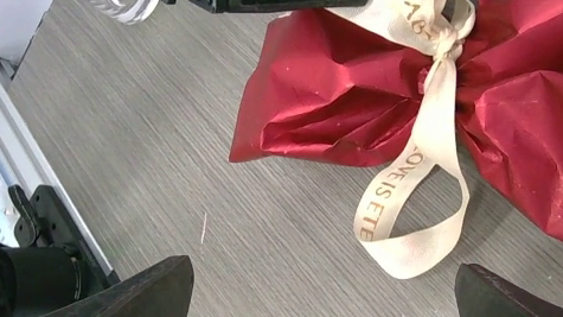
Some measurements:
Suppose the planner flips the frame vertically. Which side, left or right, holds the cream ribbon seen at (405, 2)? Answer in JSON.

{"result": "right"}

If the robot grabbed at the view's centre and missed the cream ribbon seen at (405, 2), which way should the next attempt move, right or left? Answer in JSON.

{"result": "right"}

